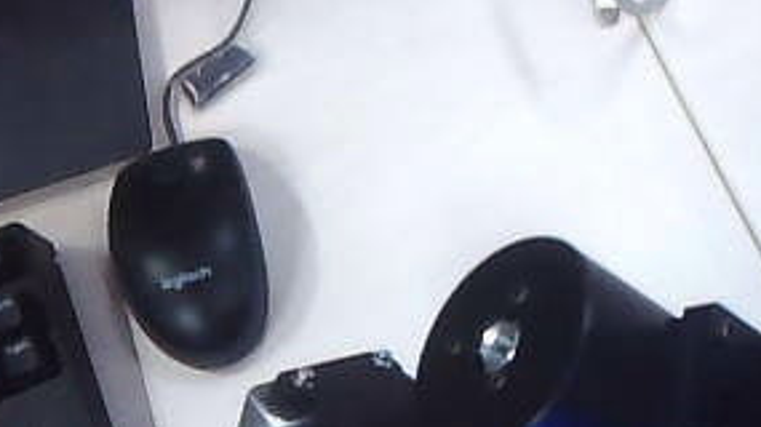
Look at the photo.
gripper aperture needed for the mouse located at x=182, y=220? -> ~0.059 meters.
